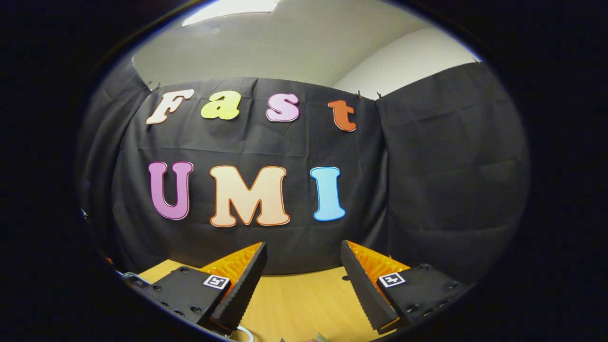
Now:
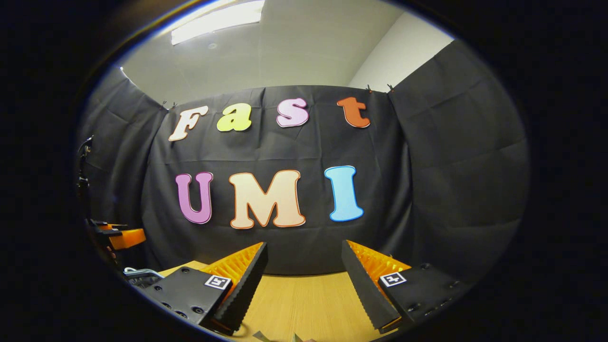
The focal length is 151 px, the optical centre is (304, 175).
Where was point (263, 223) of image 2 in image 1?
[246, 221]
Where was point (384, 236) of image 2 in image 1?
[361, 236]
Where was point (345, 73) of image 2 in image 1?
[333, 76]
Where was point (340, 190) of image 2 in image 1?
[325, 191]
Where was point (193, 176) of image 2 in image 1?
[169, 165]
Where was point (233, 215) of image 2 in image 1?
[213, 212]
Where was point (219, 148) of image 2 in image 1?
[201, 136]
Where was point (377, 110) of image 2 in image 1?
[364, 116]
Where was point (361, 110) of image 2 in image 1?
[349, 114]
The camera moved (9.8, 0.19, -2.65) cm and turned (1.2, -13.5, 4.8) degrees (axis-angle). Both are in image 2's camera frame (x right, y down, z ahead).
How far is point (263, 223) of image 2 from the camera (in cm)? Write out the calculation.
Match in image 1: (246, 221)
Lens distortion: too large to triangulate
Depth ~ 64.2 cm
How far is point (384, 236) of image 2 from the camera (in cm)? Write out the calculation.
Match in image 1: (361, 236)
Lens distortion: too large to triangulate
Depth ~ 68.1 cm
